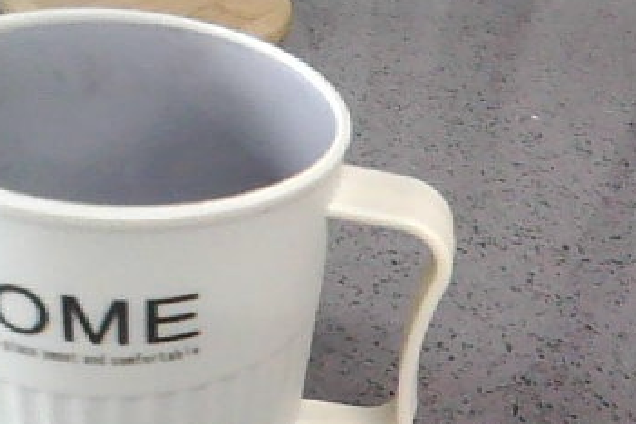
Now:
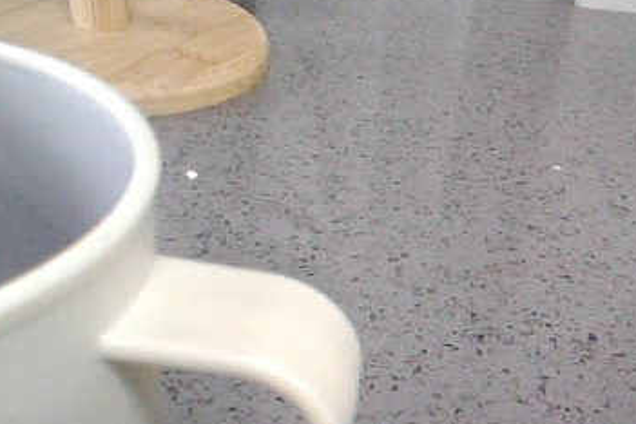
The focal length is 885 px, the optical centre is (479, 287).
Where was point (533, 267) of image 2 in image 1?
[519, 194]
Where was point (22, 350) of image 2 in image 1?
[298, 206]
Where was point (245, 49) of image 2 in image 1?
[274, 7]
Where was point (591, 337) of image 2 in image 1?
[565, 247]
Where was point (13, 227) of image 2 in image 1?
[211, 145]
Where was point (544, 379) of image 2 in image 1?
[531, 275]
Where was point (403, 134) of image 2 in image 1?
[409, 85]
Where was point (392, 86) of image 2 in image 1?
[395, 42]
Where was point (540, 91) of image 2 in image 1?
[519, 51]
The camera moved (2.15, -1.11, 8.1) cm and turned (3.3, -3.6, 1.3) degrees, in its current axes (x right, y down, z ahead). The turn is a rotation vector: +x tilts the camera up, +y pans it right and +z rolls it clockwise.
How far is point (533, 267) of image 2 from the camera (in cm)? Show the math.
Match in image 1: (519, 194)
Lens distortion: small
With the camera's turn undone = (519, 194) rotated by (-3.3, 3.6, -1.3) degrees = (573, 243)
Parallax in x = 573 - 533 = 40 px
Pixels from centre = 573 - 479 = 94 px
Depth = (focal length * move right - pixels from centre * move ahead) / parallax = (885 * 2.15 - 94 * 8.1) / 40 = (1902.75 - 761.4) / 40 = 1141.35 / 40 = 28.5 cm
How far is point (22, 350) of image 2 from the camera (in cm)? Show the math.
Match in image 1: (298, 206)
Lens distortion: small
With the camera's turn undone = (298, 206) rotated by (-3.3, 3.6, -1.3) degrees = (355, 261)
Parallax in x = 355 - 22 = 333 px
Pixels from centre = 355 - 479 = -124 px
Depth = (focal length * move right - pixels from centre * move ahead) / parallax = (885 * 2.15 - (-124) * 8.1) / 333 = (1902.75 - (-1004.4)) / 333 = 2907.15 / 333 = 8.7 cm
